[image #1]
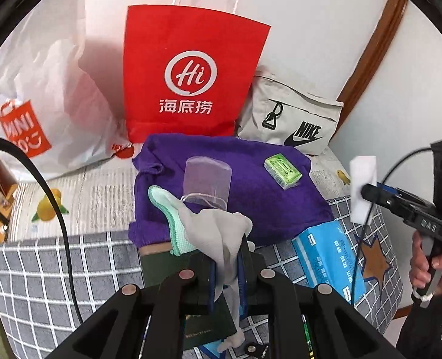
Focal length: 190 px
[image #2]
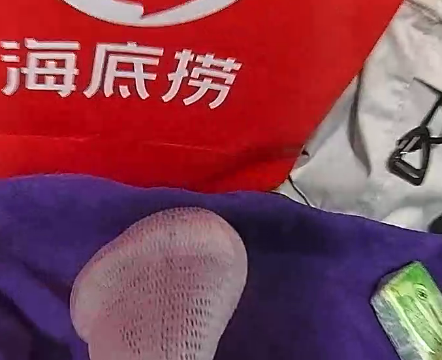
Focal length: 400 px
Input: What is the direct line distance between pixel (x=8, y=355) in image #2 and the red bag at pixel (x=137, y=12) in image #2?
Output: Around 13.3 centimetres.
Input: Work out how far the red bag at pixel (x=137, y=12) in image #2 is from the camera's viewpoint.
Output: Around 13.8 centimetres.
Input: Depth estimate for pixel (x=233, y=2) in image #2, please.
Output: Around 14.5 centimetres.
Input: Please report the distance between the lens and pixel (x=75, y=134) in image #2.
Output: Around 17.4 centimetres.
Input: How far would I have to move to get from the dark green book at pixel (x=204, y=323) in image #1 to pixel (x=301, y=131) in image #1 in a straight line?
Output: Around 43.0 centimetres.
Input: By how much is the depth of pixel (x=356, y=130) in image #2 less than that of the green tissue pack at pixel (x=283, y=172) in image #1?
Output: 11.9 centimetres.
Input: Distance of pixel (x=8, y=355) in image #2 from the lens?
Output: Around 11.6 centimetres.
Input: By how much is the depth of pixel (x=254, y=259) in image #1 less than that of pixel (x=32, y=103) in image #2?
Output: 6.6 centimetres.
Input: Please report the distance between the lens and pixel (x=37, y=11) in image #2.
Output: Around 12.6 centimetres.
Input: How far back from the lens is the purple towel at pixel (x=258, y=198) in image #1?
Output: Around 33.7 centimetres.
